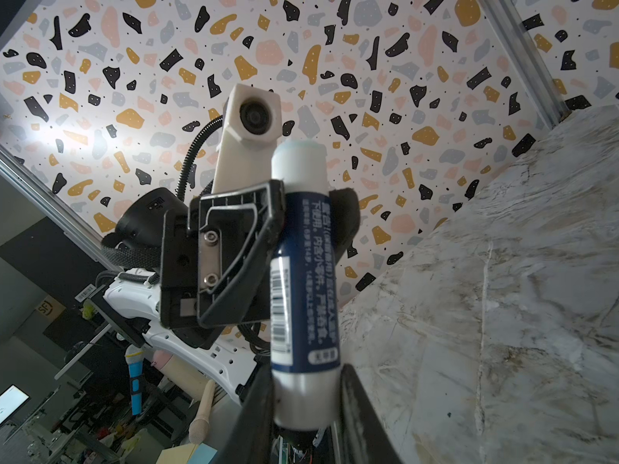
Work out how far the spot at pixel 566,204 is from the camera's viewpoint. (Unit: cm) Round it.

That's 41 cm.

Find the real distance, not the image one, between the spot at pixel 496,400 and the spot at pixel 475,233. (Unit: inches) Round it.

Roughly 12 in in a straight line.

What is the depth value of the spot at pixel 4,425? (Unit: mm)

Roughly 2076 mm.

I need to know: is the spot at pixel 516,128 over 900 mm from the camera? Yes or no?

No.

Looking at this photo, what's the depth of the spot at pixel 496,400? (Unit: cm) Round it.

Its depth is about 29 cm.

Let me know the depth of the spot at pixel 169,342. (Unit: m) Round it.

0.41 m from the camera.

